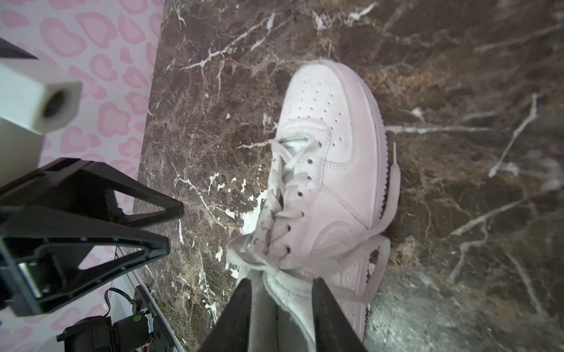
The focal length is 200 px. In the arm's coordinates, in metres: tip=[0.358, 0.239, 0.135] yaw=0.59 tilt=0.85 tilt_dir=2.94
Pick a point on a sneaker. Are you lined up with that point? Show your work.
Sneaker: at (316, 236)
Going straight down, the gripper lands at: (318, 265)
Offset right in the picture ≈ -0.006 m
Offset up in the picture ≈ 0.015 m
Picture right, in the arm's axes = (cos(yaw), sin(yaw)) = (cos(0.59), sin(0.59)) = (0.831, 0.556)
Picture up, in the arm's axes = (-sin(yaw), cos(yaw)) = (-0.556, 0.831)
Move = offset right × picture right + offset up × picture up = -0.006 × (0.831, 0.556) + 0.015 × (-0.556, 0.831) = (-0.013, 0.009) m
New position = tip + move = (0.358, 0.239) + (-0.013, 0.009) = (0.345, 0.248) m
Distance to move = √((-0.013)² + 0.009²) = 0.016 m
Lined up (within 0.02 m)? 0.016 < 0.02, so yes
